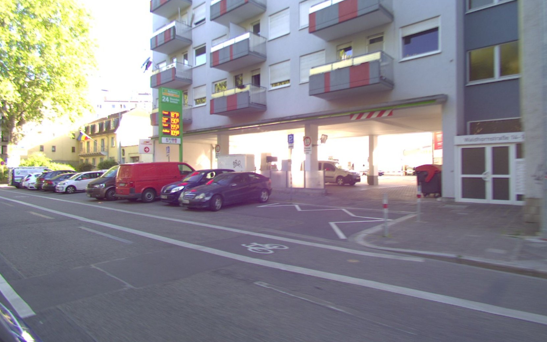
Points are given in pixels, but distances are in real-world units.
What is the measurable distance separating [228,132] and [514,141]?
15.8 meters

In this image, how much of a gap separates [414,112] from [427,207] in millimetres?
5191

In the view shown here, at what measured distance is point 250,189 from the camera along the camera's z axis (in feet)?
45.0

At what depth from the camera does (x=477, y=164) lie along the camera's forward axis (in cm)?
1168

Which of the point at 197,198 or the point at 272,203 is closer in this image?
the point at 197,198

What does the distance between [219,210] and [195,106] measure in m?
13.0

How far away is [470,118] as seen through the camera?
12.8m

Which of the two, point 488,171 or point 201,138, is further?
point 201,138

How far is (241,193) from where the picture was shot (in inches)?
528

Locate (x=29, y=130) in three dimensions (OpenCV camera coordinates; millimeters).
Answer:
(-40347, -6490, 54844)

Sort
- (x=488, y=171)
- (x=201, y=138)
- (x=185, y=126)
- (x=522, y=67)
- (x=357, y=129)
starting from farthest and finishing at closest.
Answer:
(x=201, y=138), (x=185, y=126), (x=357, y=129), (x=488, y=171), (x=522, y=67)

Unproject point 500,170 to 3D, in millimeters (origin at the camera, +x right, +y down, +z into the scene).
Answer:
(7876, -14, 11218)

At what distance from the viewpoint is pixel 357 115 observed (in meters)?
14.6

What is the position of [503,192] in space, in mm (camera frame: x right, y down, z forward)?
(7971, 703, 11228)

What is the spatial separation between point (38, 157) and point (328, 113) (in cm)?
5402

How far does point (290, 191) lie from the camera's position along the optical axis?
17.6 meters

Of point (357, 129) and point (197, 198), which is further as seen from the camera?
point (357, 129)

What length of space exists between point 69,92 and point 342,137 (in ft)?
134

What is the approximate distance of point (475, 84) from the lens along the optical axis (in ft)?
41.6

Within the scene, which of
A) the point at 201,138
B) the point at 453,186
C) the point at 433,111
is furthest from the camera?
the point at 201,138

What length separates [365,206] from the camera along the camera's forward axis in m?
12.3

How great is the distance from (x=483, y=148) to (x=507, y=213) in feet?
10.5

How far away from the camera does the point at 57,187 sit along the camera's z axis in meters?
23.1
